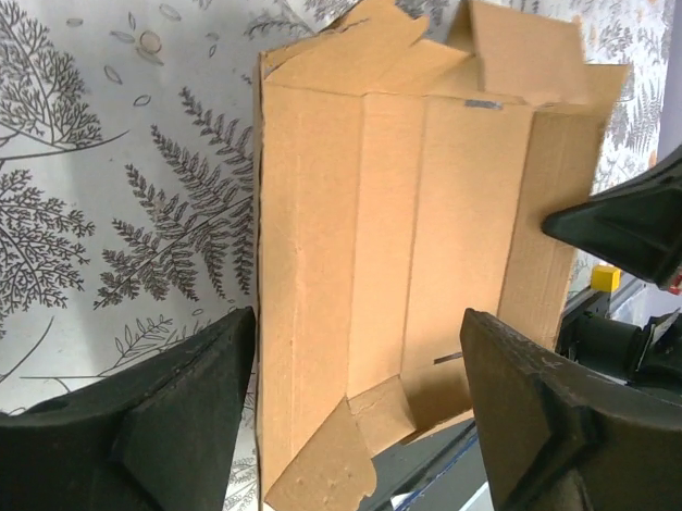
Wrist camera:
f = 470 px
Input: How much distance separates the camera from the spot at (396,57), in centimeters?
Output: 19.4
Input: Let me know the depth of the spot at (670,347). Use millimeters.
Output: 430
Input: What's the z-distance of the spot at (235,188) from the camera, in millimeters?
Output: 211
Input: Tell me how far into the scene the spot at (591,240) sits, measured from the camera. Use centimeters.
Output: 30.4
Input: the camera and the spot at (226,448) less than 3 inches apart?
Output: no
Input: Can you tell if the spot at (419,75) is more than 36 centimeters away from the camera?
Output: no
